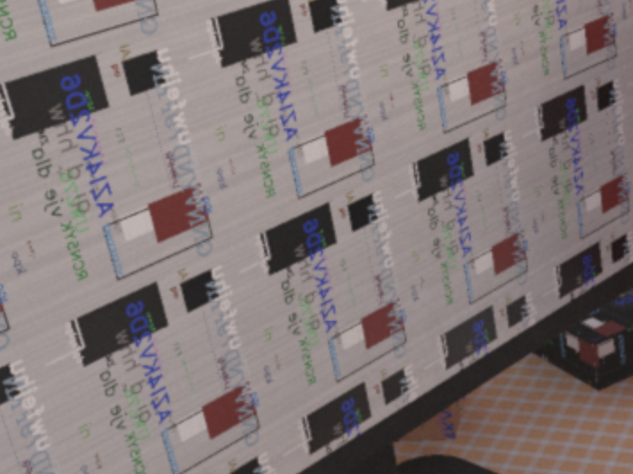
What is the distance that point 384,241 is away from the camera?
0.357 m

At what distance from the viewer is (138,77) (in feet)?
0.955

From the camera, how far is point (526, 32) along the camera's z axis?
15.14 inches

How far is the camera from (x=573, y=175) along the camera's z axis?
414mm

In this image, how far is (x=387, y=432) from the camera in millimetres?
373

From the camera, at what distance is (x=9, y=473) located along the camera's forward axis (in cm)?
28.5

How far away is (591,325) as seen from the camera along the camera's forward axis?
558mm
